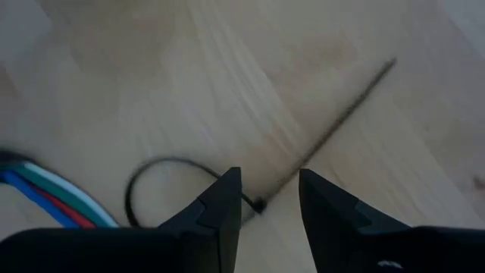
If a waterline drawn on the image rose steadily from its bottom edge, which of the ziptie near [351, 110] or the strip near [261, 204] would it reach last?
the ziptie
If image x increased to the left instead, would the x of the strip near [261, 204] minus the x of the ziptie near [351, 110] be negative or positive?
positive
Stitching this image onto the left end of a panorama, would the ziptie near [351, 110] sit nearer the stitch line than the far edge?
yes
